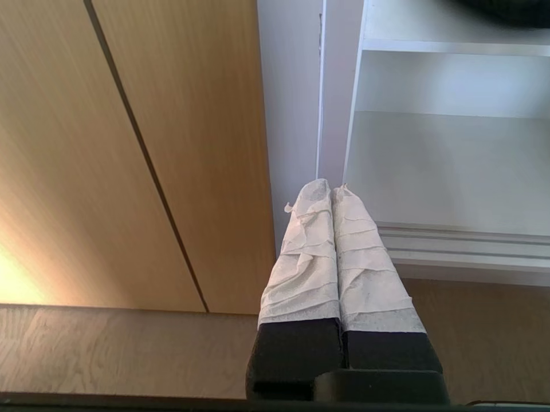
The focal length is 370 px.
**Question:** Estimate the camera's range to point column 73, row 129. Reply in plain English.
**Answer:** Its depth is about 476 mm.

**Question:** Compute the norm of the vector from point column 402, row 223 to point column 212, row 166. Reply in plain English.
**Answer:** About 584 mm, straight-line.

**Question:** Find the distance between point column 503, row 76 and the camera. Reply in plain English.
**Answer:** Close to 1111 mm.

**Question:** What distance separates point column 196, row 126 from the camera? Reply in plain English.
**Answer:** That's 460 mm.

**Question:** i need the depth for point column 402, row 223
Reply in plain English.
**Answer:** Estimated at 922 mm.

